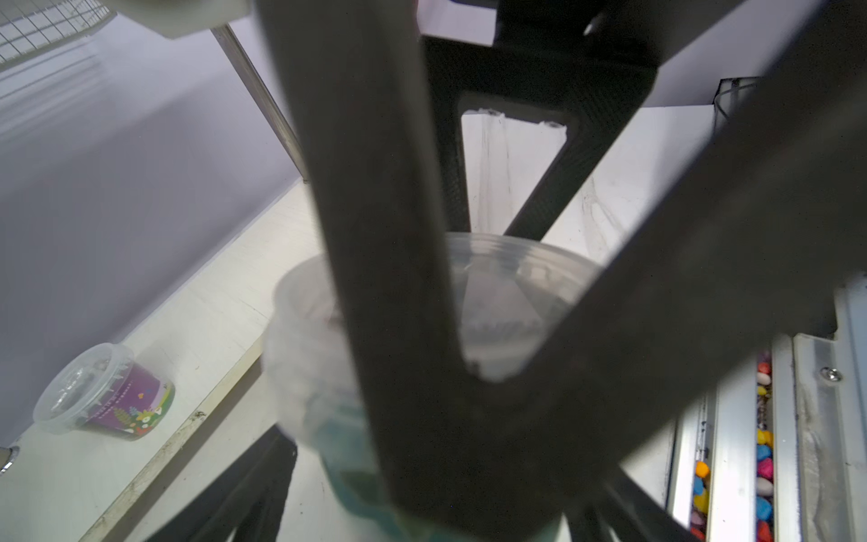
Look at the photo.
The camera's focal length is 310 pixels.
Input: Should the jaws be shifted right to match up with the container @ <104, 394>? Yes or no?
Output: no
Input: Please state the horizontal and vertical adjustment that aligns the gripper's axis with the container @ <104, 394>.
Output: left 10.2in / down 4.2in
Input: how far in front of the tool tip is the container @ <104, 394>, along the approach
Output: approximately 4.4in
